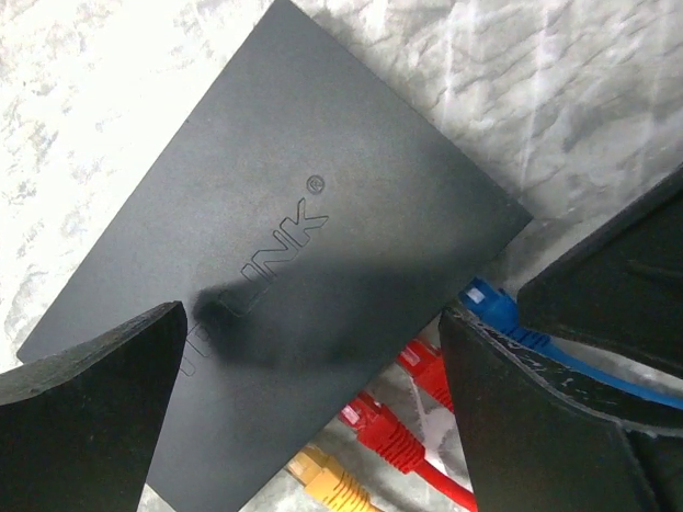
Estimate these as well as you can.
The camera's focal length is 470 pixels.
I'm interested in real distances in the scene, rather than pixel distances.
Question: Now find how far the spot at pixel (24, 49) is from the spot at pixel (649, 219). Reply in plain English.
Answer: Approximately 220 millimetres.

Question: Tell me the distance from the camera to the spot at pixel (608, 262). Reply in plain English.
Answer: The depth is 118 millimetres.

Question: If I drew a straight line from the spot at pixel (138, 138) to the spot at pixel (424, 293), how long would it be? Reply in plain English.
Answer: Around 122 millimetres.

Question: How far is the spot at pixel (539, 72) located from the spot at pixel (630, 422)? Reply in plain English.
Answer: Approximately 124 millimetres.

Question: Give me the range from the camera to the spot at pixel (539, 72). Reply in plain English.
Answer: Maybe 154 millimetres.

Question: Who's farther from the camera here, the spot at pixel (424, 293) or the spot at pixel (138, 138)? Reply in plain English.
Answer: The spot at pixel (138, 138) is farther.

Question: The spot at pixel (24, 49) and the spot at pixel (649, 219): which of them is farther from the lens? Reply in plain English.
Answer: The more distant is the spot at pixel (24, 49).

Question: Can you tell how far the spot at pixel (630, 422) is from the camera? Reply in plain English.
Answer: Approximately 64 millimetres.

